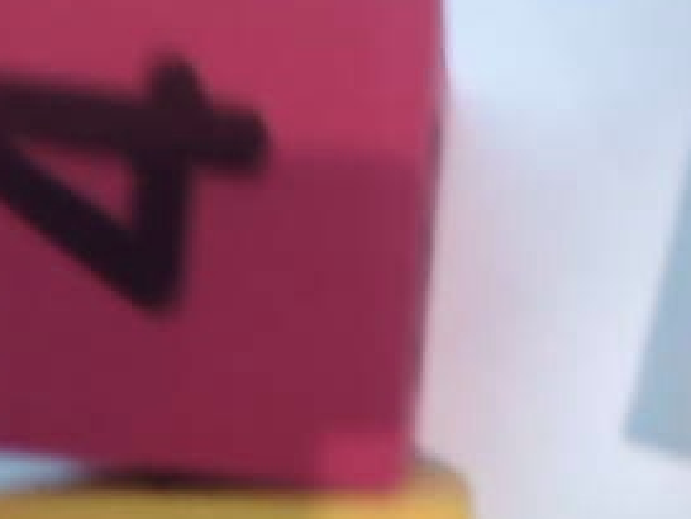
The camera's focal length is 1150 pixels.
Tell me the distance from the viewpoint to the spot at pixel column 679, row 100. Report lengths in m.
~0.157 m
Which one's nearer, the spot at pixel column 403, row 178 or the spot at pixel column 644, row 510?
the spot at pixel column 403, row 178
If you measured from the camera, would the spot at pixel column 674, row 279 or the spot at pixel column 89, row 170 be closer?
the spot at pixel column 89, row 170
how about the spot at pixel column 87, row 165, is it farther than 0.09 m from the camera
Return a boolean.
true
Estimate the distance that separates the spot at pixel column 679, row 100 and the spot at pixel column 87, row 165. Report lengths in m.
~0.083 m
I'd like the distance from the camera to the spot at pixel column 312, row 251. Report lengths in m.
~0.109 m
